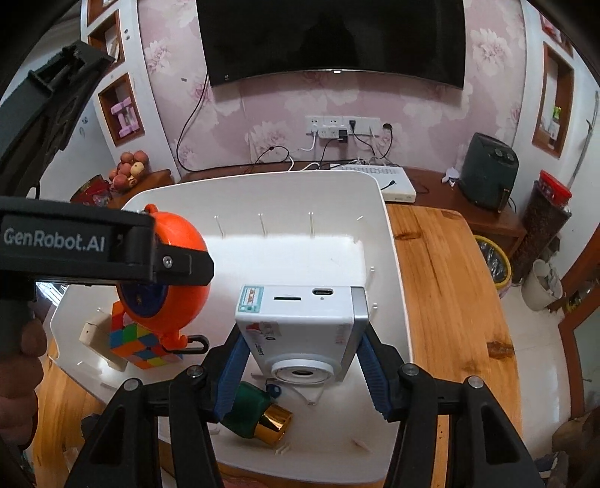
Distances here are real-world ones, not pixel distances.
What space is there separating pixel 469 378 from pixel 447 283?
0.18 meters

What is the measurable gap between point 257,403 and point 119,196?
126.8 centimetres

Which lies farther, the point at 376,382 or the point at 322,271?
the point at 322,271

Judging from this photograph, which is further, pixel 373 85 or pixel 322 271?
pixel 373 85

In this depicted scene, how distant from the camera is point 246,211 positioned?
25.9cm

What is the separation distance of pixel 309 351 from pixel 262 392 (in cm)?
6.0

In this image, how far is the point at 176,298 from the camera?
0.351ft

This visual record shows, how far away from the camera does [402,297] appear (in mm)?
117

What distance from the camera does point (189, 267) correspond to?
3.71 inches

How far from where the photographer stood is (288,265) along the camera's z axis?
252 mm

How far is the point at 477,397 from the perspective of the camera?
52 mm

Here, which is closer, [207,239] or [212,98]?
[207,239]

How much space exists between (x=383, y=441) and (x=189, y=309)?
0.13 meters

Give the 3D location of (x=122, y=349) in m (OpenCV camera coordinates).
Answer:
(-0.155, 0.072, 0.144)

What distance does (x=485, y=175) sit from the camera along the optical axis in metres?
0.66

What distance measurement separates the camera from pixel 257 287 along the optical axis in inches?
3.87

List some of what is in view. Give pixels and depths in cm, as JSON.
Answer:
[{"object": "green bottle", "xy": [255, 413], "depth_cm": 12.3}]

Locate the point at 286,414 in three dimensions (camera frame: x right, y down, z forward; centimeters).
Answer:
(-1.1, 9.9, 13.1)
